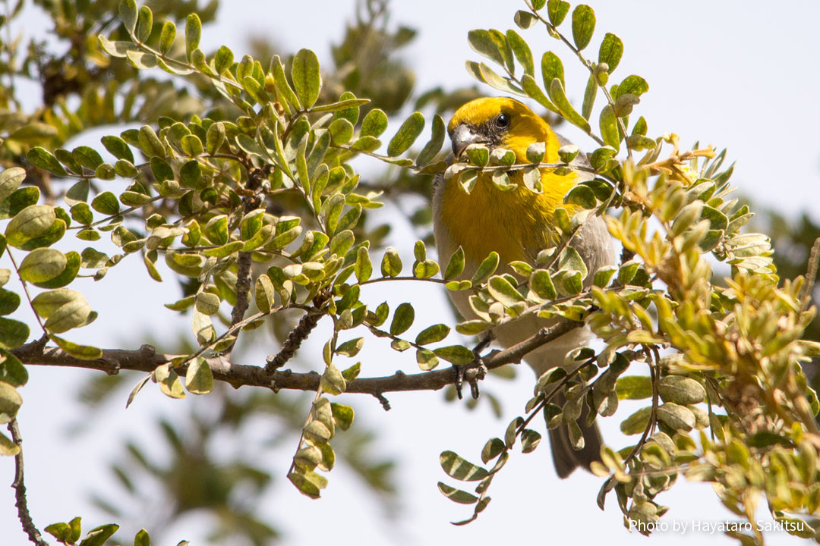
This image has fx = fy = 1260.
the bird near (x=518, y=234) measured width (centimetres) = 8
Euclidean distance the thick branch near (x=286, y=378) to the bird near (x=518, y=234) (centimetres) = 17
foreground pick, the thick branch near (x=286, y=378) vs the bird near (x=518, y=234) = thick branch
